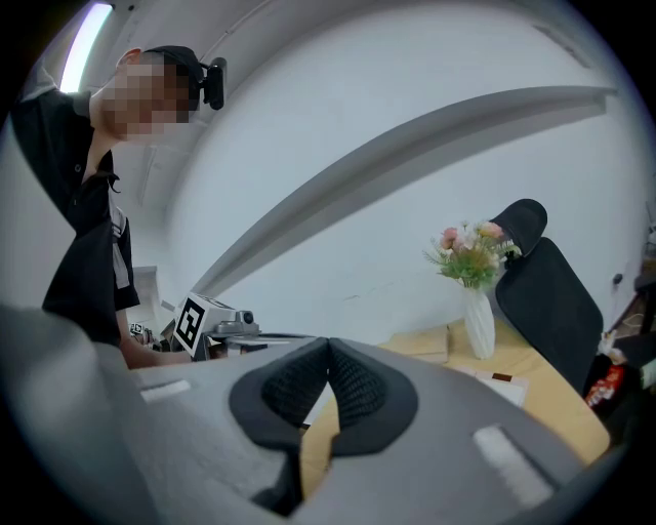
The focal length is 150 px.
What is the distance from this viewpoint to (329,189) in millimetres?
727

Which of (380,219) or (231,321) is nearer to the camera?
(231,321)

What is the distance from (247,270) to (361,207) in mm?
911

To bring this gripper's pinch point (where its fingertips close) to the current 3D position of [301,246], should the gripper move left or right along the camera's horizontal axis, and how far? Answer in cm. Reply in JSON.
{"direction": "left", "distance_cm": 14.0}

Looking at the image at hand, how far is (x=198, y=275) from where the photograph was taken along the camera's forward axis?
3.905 ft

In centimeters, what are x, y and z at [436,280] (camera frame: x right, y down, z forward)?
(43.8, 7.8, 55.5)

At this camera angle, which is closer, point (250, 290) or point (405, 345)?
point (405, 345)

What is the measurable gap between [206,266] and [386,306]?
1346mm

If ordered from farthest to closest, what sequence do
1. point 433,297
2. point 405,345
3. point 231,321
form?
point 433,297 > point 405,345 > point 231,321

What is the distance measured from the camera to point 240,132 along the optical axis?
86.8cm

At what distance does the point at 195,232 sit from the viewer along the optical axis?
1.19 metres

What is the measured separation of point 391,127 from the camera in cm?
44.1

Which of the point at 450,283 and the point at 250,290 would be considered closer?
the point at 450,283

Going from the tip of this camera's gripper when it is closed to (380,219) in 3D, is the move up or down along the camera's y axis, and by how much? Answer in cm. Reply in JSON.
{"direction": "up", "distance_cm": 23.5}

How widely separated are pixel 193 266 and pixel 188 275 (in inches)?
9.58

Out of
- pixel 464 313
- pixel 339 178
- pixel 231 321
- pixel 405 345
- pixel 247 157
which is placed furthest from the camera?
pixel 247 157

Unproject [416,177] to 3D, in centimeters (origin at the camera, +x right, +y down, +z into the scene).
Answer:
(38.0, -36.1, 56.9)

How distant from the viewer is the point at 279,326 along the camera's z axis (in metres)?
0.96

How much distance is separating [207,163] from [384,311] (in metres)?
1.87

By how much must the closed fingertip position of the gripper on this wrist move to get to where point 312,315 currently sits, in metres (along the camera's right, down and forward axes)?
(-0.084, 0.247, 0.726)

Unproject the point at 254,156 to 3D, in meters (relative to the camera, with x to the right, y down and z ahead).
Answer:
(-0.441, -0.629, 0.772)

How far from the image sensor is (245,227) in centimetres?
80.3

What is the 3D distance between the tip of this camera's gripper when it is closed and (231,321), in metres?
0.15

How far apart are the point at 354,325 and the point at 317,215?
58.7 cm

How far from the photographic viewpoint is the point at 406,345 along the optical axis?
1.583ft

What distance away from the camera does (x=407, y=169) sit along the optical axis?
1.911 ft

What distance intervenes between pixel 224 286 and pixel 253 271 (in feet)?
1.63
